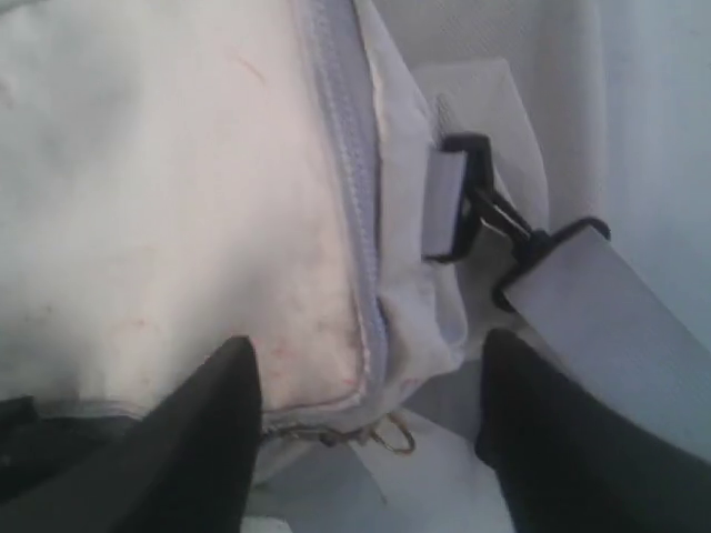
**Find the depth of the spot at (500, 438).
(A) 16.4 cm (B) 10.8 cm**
B

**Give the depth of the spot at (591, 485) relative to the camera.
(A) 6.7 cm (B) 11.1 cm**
A

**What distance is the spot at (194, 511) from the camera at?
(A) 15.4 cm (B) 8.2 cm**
B

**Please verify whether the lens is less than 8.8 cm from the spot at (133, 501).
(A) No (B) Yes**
B

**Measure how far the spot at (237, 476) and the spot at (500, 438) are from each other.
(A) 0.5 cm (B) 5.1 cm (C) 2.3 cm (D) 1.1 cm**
B

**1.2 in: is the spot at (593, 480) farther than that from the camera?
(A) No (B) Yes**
B

